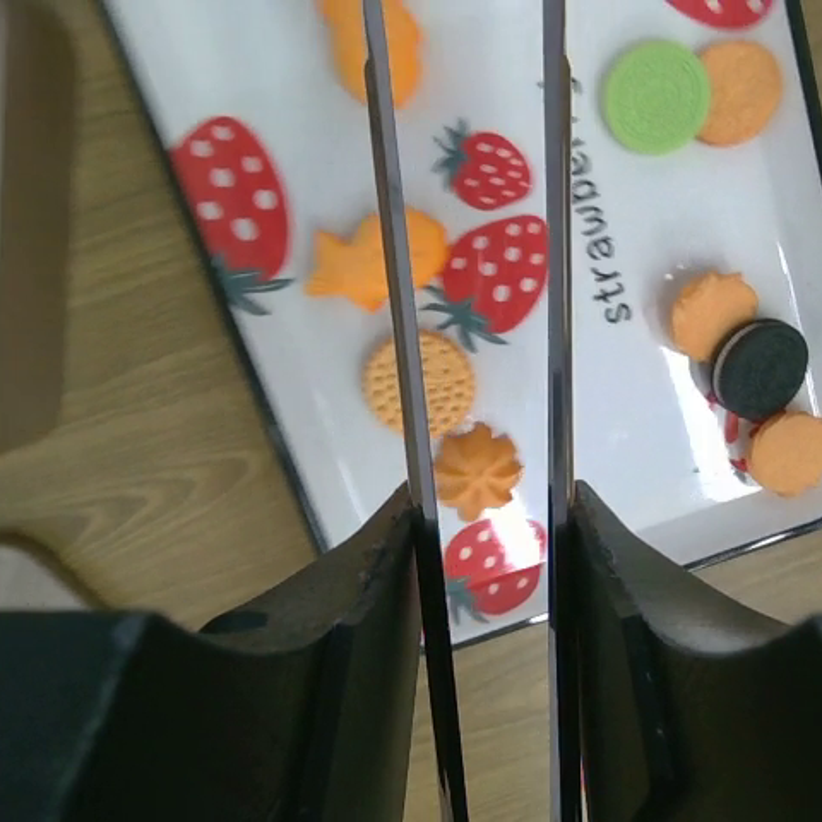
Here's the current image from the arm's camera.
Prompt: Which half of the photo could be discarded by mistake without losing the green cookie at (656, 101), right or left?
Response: Left.

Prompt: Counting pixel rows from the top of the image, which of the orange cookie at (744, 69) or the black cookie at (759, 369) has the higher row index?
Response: The black cookie.

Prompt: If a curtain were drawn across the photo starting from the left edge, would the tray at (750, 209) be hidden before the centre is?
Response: No.

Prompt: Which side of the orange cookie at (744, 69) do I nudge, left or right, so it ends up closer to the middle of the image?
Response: Right.

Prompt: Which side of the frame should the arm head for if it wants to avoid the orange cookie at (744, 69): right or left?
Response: Left.

